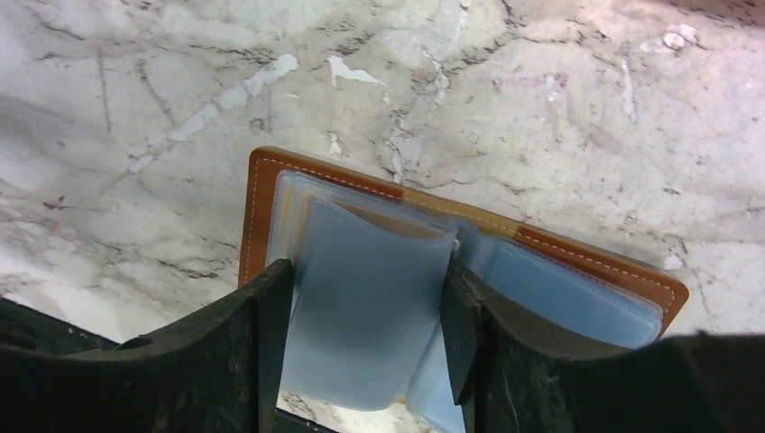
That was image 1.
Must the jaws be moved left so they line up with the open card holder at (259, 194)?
Yes
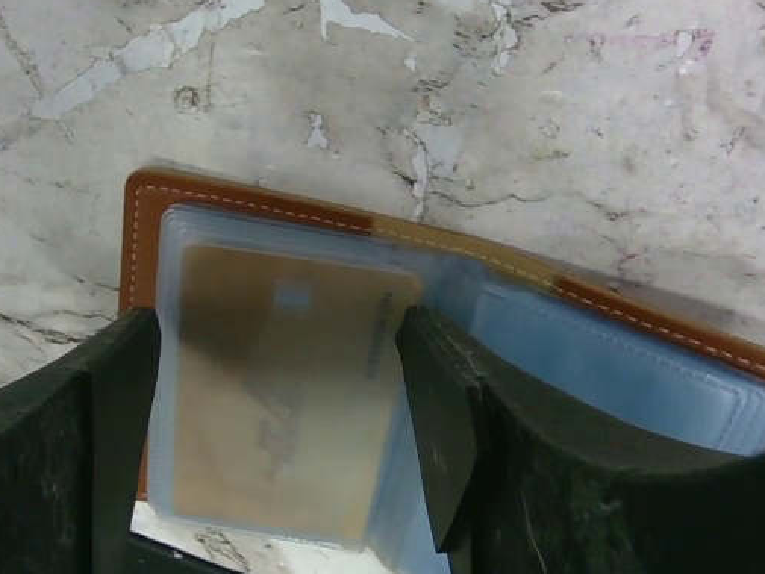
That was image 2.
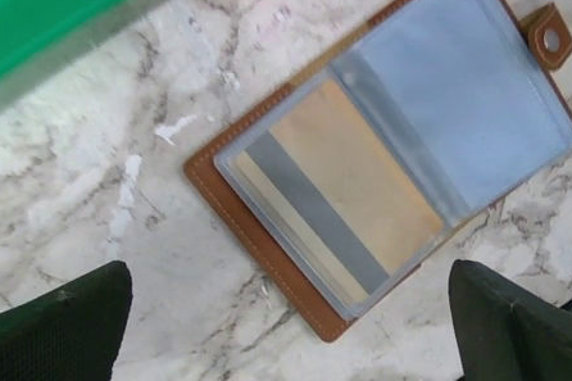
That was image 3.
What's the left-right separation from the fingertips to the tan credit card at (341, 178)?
1.8 cm to the right
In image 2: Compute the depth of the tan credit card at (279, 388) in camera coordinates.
Roughly 16.3 cm
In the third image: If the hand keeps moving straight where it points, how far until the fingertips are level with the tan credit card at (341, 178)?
Roughly 8.0 cm
